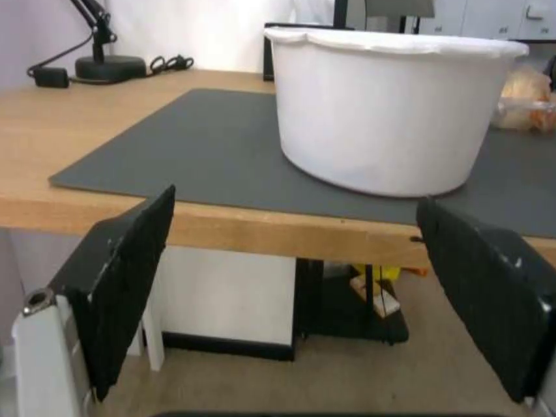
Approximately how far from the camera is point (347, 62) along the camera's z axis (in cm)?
22.7

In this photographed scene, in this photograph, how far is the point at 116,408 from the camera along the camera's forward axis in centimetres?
98.5

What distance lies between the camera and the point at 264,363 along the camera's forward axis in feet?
3.740

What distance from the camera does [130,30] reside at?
824 mm

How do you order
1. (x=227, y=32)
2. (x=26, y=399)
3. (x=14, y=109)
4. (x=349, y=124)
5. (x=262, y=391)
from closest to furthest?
1. (x=26, y=399)
2. (x=349, y=124)
3. (x=14, y=109)
4. (x=227, y=32)
5. (x=262, y=391)

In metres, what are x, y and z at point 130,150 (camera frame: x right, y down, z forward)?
(-0.157, -0.046, 0.332)

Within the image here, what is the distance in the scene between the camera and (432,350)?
1223mm

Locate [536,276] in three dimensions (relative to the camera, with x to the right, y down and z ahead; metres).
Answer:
(0.064, 0.013, 0.079)

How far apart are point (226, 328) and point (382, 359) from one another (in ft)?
1.909

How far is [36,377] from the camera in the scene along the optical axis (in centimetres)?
6.3

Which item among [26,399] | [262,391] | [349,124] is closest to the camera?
[26,399]

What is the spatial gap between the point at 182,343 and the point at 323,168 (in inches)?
41.18

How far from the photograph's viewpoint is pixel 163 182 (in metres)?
0.277

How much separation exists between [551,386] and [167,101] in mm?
539

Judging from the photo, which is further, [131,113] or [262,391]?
[262,391]

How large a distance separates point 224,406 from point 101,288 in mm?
1045

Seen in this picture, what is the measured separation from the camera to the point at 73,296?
0.079 metres

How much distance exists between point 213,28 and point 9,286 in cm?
93.1

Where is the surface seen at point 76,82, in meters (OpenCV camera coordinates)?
(-0.396, -0.186, 0.606)

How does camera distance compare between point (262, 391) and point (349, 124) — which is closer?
point (349, 124)

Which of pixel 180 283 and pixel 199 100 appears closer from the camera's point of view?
pixel 199 100

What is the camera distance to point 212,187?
0.901 feet

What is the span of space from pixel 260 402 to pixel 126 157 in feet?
2.888
